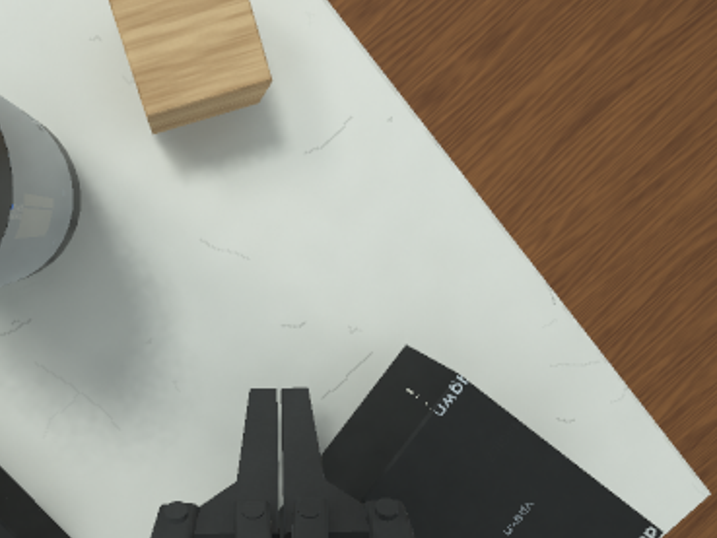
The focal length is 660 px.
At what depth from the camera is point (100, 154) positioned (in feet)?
0.63

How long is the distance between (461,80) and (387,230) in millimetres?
912

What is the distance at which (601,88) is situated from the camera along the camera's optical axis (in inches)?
44.79

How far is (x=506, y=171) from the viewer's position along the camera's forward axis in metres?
1.11

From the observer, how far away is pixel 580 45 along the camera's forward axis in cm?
112.3

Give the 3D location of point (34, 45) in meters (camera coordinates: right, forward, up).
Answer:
(-0.094, 0.186, 0.064)

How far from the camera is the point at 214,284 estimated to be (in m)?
0.20

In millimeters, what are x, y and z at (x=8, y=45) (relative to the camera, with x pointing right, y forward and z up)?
(-101, 185, 64)

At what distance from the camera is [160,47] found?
164mm

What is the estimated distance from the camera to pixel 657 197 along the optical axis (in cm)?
117.9

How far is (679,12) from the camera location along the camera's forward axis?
1.16 meters
